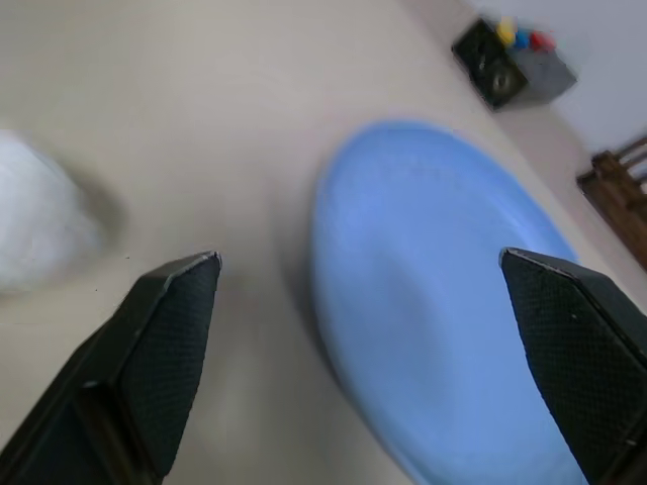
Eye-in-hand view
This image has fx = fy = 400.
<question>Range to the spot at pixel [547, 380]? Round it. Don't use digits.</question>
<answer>Eight centimetres.</answer>
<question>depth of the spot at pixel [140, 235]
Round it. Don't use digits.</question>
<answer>Thirteen centimetres.</answer>
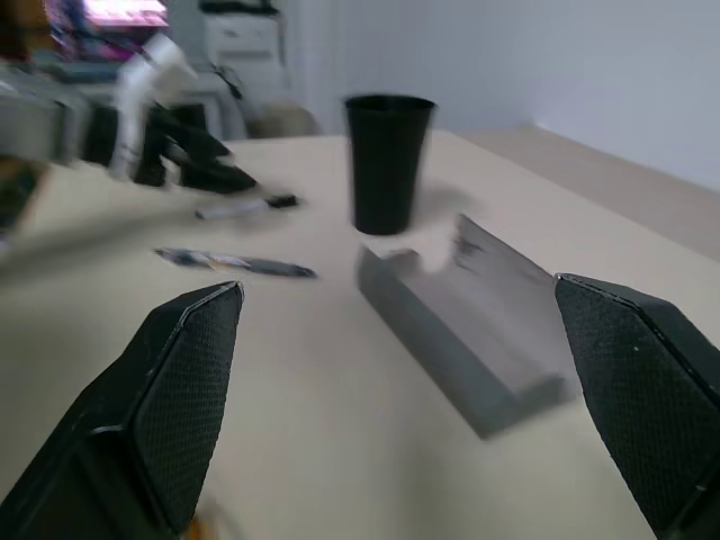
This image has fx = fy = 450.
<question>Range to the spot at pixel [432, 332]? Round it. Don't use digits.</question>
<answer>Twenty-six centimetres.</answer>
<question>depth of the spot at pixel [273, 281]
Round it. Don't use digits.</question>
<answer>Thirty-five centimetres.</answer>
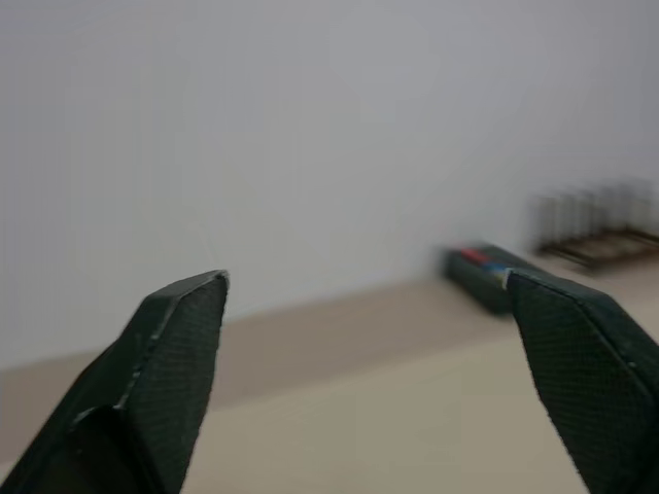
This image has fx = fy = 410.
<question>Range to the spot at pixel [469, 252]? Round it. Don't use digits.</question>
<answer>Sixty-three centimetres.</answer>
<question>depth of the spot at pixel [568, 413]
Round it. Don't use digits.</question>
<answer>Eight centimetres.</answer>
